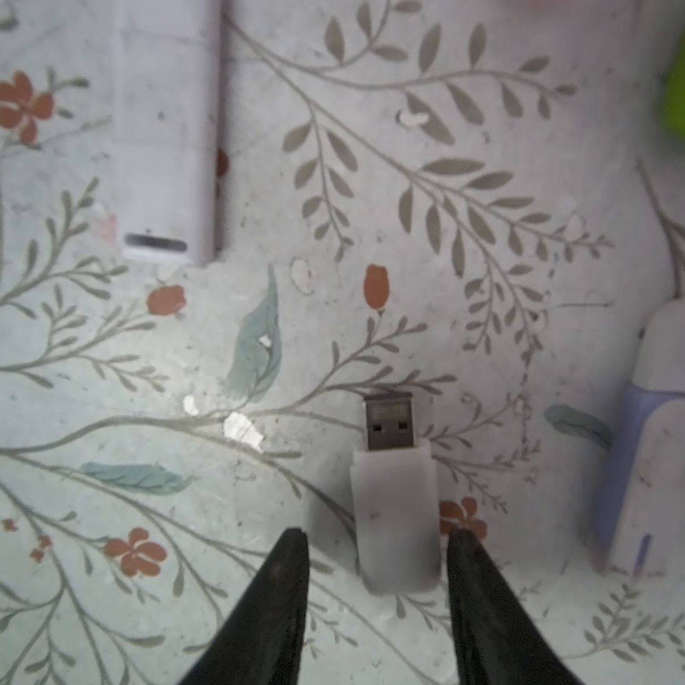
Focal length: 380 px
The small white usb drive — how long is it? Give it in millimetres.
Roughly 50 millimetres
